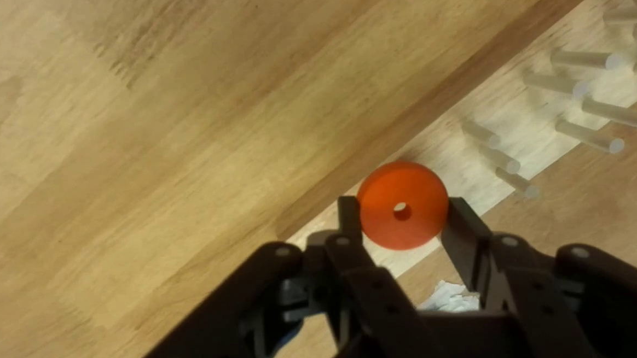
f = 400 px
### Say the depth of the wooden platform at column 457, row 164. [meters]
0.190 m

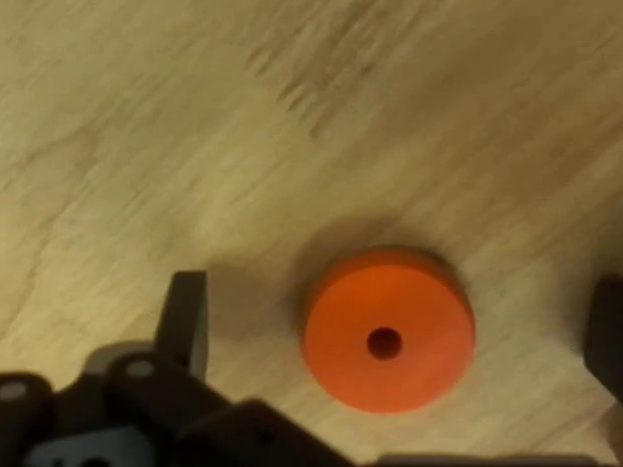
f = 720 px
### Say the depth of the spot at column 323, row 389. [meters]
0.171 m

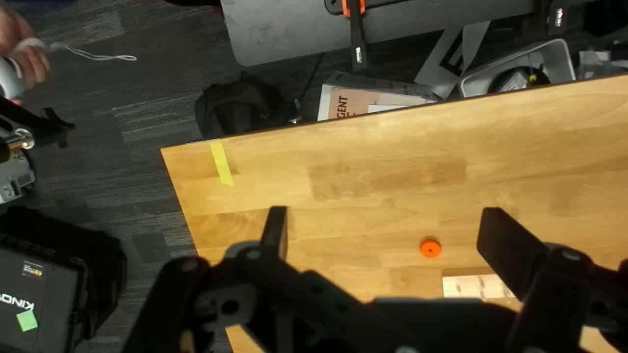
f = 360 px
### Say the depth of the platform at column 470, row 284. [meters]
0.676 m

